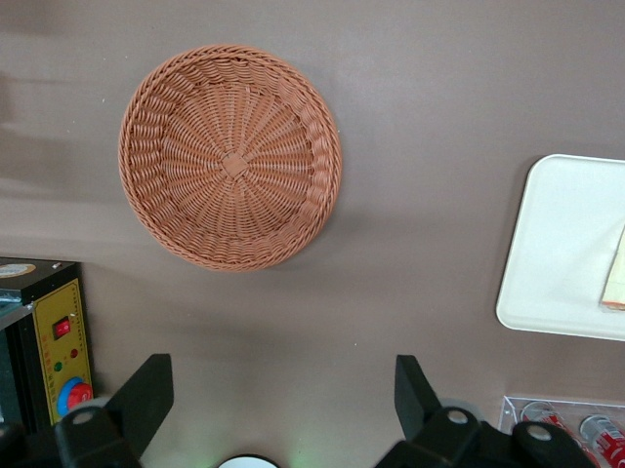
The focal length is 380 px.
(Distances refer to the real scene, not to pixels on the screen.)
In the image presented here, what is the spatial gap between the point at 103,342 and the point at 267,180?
404 millimetres

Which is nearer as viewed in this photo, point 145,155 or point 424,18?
point 424,18

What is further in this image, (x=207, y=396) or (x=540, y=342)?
(x=207, y=396)

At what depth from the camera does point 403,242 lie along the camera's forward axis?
1.844ft

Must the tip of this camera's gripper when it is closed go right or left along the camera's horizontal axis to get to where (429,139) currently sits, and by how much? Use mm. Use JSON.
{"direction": "right", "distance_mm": 169}

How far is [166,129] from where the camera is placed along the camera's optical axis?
1.721ft

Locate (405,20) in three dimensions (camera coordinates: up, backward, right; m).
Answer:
(0.282, -0.484, 0.117)

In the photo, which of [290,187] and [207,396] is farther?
[207,396]

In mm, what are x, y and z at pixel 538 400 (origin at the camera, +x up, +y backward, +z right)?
(-265, -620, 368)

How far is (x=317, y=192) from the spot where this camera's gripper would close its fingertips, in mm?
373

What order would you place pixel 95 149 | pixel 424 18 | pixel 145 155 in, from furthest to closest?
pixel 95 149, pixel 145 155, pixel 424 18

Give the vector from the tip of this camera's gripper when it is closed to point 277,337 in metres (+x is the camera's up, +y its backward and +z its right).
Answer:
(-0.108, -0.454, -0.048)

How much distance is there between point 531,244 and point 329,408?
41.7 cm

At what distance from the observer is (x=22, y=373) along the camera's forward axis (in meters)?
0.511

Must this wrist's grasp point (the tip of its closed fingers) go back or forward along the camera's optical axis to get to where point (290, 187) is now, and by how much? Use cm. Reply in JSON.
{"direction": "forward", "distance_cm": 37.4}

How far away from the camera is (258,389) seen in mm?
646

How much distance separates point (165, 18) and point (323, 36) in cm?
21.2

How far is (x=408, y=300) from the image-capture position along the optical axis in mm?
587

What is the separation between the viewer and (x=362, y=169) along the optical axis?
0.536m

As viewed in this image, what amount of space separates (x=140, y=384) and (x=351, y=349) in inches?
20.58

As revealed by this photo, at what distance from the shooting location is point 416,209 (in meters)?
0.548

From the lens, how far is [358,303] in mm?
593

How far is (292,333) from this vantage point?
24.16 inches

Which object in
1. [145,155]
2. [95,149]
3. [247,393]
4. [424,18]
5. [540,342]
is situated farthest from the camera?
[247,393]

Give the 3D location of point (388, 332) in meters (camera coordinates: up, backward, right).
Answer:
(-0.149, -0.603, 0.116)

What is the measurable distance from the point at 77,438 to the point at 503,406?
0.688 metres

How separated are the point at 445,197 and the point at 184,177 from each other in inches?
14.76
